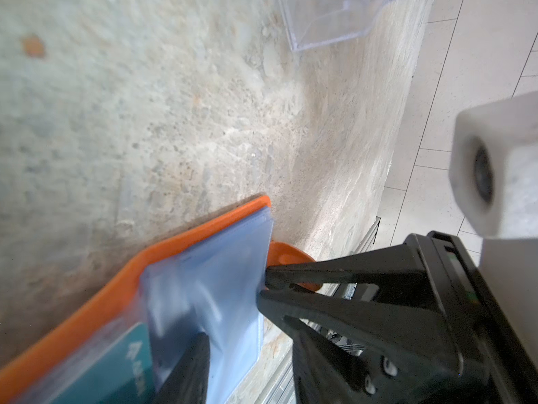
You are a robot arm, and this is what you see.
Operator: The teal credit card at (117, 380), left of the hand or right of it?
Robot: left
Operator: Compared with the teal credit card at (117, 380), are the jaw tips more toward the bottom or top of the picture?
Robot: top
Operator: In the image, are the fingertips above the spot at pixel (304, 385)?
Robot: yes
